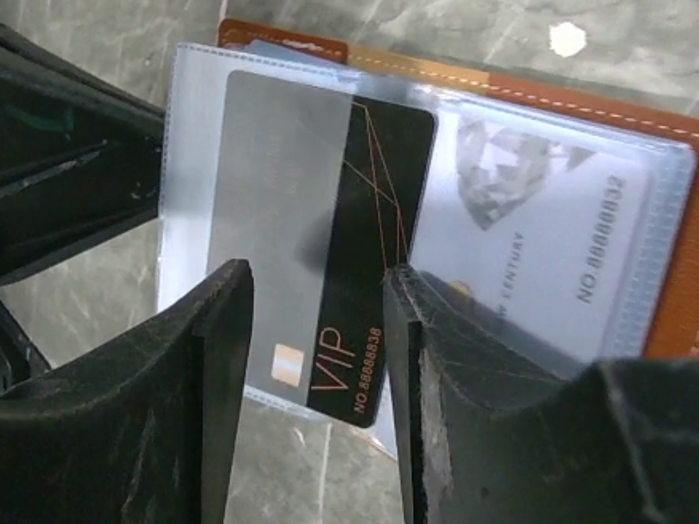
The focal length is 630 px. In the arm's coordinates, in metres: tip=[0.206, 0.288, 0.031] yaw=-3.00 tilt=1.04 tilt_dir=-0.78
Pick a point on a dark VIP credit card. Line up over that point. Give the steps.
Dark VIP credit card: at (321, 170)
Where the gripper would land: (350, 264)
Error right in the image ≈ -0.007 m
Error up in the image ≈ 0.023 m
Image right, in the arm's axes = (cos(yaw), sin(yaw)) = (cos(-3.00), sin(-3.00)) = (-0.990, -0.141)
Image up, in the arm's axes = (-sin(yaw), cos(yaw)) = (0.141, -0.990)
Move = error right · image right + error up · image up = -0.007 · (-0.990, -0.141) + 0.023 · (0.141, -0.990) = (0.010, -0.022) m
Target = tip + move = (0.206, 0.288) + (0.010, -0.022) = (0.216, 0.266) m
Distance to move = √(0.010² + (-0.022)²) = 0.024 m
Lined up already (within 0.02 m)? 0.024 ≥ 0.02, so no
